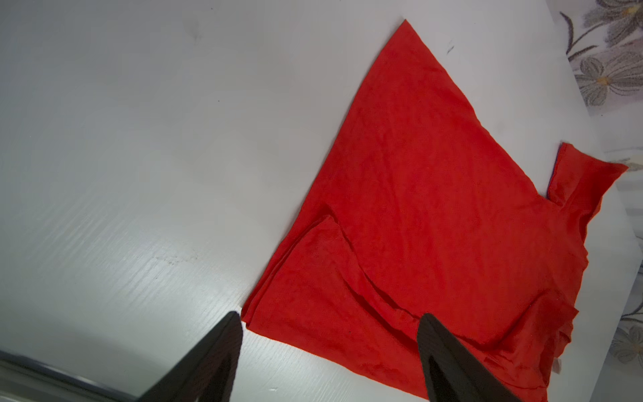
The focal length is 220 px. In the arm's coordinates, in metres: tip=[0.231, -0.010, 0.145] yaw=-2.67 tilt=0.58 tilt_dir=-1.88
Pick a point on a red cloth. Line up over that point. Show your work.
Red cloth: pixel (427, 228)
Going straight down, the gripper lands at: (264, 244)
Offset right in the picture ≈ 0.216 m
Offset up in the picture ≈ -0.001 m
Picture right, in the arm's axes = (cos(yaw), sin(yaw)) = (cos(-2.67), sin(-2.67)) = (-0.891, -0.454)
Picture up, in the arm's axes = (-sin(yaw), cos(yaw)) = (0.454, -0.891)
Move = offset right × picture right + offset up × picture up = 0.216 × (-0.891, -0.454) + (-0.001) × (0.454, -0.891) = (-0.193, -0.097) m
Goal = tip + move = (0.231, -0.010) + (-0.193, -0.097) = (0.038, -0.107) m
Distance to move = √((-0.193)² + (-0.097)²) = 0.216 m
Lined up already (within 0.02 m)? 0.216 ≥ 0.02, so no
